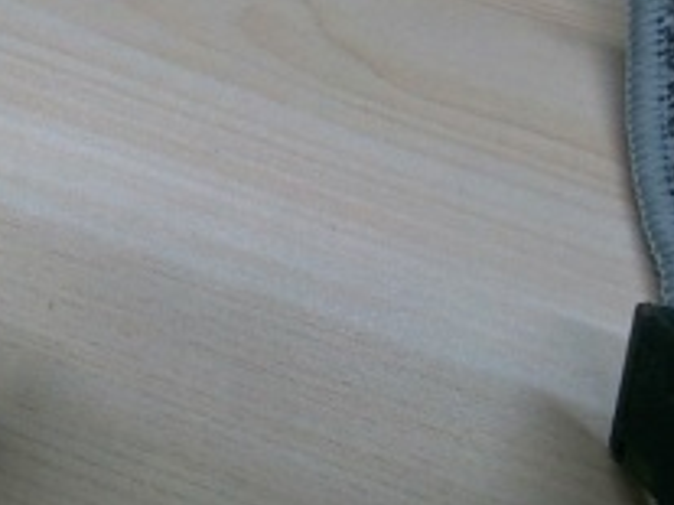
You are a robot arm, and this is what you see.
From the look of it, the surface at column 307, row 255 is 113 mm from the camera.
In camera coordinates, the surface at column 623, row 451 has a depth of 100 mm.
The camera depth at the surface at column 177, row 402 is 98 mm.
